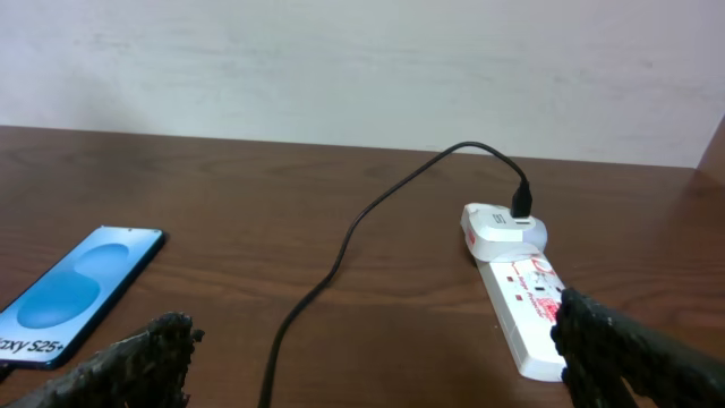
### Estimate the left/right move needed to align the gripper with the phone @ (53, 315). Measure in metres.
Left by 0.236 metres

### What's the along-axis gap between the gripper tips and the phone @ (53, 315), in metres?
0.146 metres

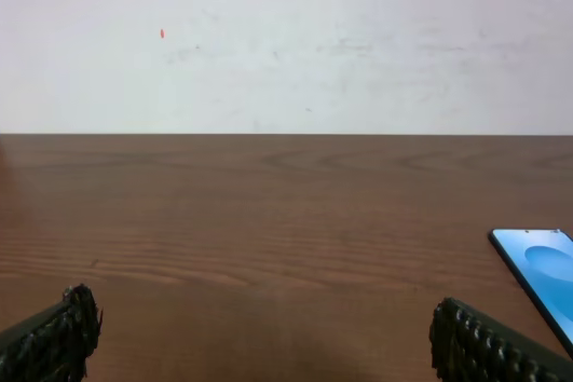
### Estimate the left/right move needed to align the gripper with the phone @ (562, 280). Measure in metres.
Right by 0.266 metres

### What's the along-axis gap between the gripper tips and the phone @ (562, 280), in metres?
0.174 metres

